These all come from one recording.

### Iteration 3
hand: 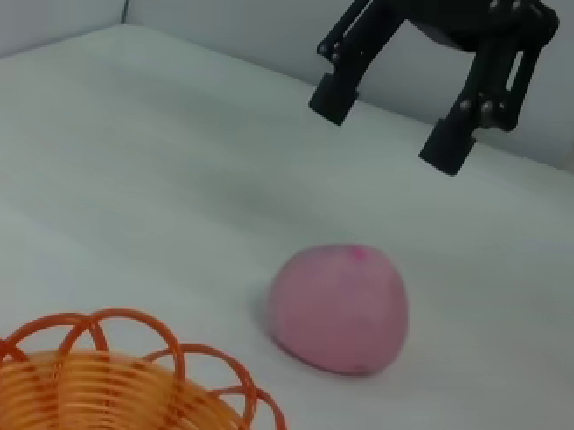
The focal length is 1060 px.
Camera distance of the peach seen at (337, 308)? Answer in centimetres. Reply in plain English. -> Approximately 46.8cm.
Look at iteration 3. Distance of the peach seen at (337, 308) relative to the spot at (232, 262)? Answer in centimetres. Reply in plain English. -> I get 10.2cm.
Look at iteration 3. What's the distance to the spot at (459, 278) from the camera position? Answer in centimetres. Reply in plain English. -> The spot at (459, 278) sits about 61.8cm away.

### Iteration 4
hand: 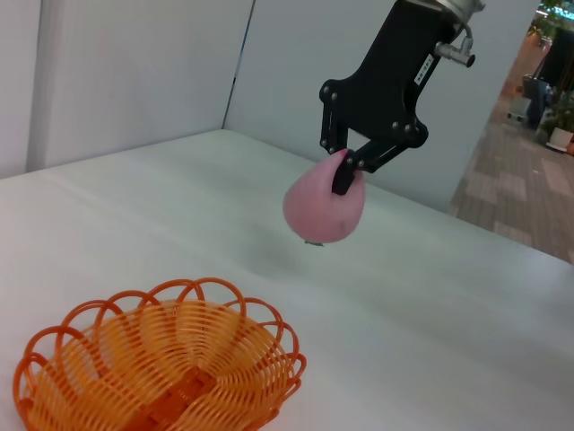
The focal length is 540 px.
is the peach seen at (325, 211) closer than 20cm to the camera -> no
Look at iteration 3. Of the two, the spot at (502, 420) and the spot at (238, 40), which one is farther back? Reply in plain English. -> The spot at (238, 40) is farther.
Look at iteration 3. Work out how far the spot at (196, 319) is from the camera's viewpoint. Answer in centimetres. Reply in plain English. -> 49.2cm from the camera.
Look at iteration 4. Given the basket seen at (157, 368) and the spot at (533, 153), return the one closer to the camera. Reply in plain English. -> The closer one is the basket seen at (157, 368).
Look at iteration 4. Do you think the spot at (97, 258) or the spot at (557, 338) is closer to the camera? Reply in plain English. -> The spot at (97, 258) is nearer.
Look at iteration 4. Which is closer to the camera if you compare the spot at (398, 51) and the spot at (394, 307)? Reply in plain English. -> The spot at (398, 51).
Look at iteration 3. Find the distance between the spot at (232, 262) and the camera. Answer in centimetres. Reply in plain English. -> The camera is 55.5cm from the spot at (232, 262).
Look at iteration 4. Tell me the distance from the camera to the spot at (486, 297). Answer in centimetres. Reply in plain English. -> Around 59.2cm.
